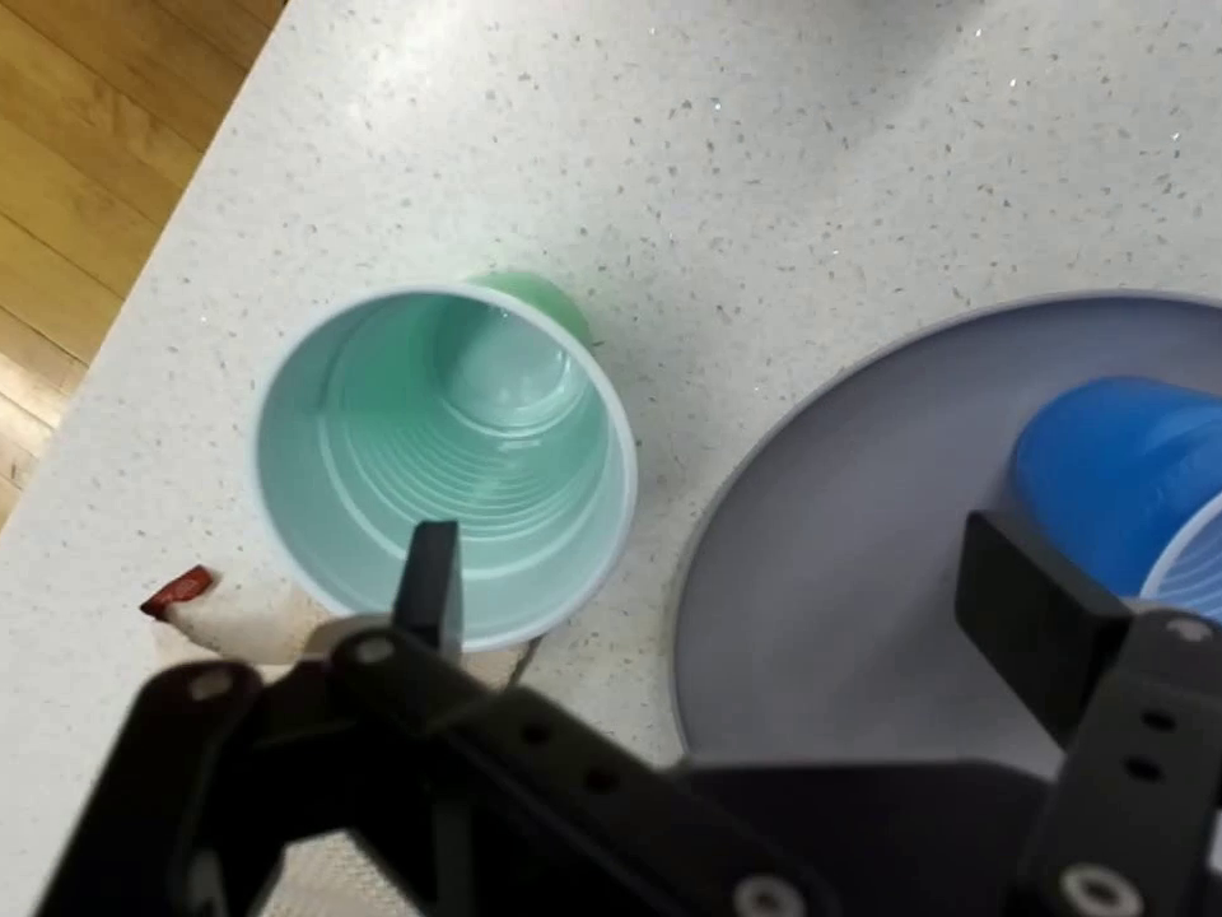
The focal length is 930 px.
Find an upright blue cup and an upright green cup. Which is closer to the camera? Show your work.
Upright blue cup: at (1128, 483), depth ≈ 23.2 cm
Upright green cup: at (466, 408), depth ≈ 33.2 cm
Depths: 23.2 < 33.2
Answer: upright blue cup
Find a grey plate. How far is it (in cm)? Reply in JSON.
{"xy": [834, 610], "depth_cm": 34.2}
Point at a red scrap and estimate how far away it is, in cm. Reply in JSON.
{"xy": [177, 591], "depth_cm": 36.2}
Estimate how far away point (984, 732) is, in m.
0.353
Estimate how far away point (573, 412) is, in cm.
32.4
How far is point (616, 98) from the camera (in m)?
0.293
